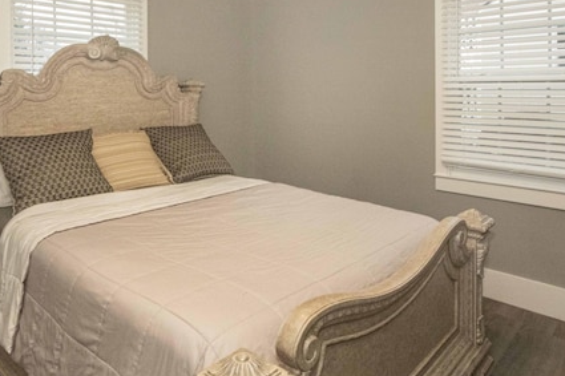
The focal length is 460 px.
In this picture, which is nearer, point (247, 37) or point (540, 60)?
point (540, 60)

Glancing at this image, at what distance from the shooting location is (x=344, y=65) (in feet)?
11.9

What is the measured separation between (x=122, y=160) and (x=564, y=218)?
2.67 metres

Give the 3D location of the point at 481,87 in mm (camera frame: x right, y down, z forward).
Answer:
(1272, -651, 2991)

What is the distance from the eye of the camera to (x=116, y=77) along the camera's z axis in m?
3.11

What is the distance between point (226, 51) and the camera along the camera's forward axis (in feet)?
13.2

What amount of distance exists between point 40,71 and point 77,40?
0.39m

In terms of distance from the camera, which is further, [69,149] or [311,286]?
[69,149]

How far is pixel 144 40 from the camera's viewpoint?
3396 mm

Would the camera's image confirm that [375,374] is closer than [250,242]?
Yes

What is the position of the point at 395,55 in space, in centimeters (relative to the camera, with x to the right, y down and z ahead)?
(81, -96, 332)

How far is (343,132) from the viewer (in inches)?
146

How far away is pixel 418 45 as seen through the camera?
3205 mm

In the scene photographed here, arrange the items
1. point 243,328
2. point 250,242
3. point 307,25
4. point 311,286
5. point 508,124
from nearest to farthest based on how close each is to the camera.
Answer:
point 243,328 < point 311,286 < point 250,242 < point 508,124 < point 307,25

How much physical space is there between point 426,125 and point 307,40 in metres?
1.26

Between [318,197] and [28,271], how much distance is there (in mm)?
1550

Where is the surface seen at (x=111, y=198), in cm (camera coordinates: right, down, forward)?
(-94, 6, 248)

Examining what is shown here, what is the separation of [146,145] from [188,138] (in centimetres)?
31

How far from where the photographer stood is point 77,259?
1701mm

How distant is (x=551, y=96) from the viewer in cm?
275

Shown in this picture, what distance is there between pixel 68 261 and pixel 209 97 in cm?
246

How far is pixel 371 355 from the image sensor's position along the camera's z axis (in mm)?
1508

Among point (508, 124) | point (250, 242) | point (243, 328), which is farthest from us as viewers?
point (508, 124)
